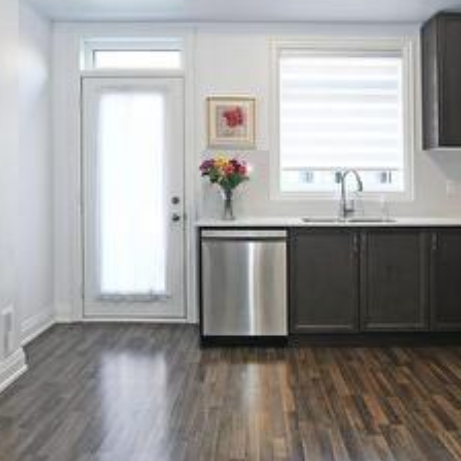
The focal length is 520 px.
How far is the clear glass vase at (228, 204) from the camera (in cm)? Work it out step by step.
Opposite edges: (227, 188), (228, 220)
Real size ~ 26.8 cm
Apparent size = sqrt((228 - 227)**2 + (220 - 188)**2) = 32 px
Distance from the camera = focal length * real size / apparent size = 520 * 26.8 / 32 = 435.5 cm
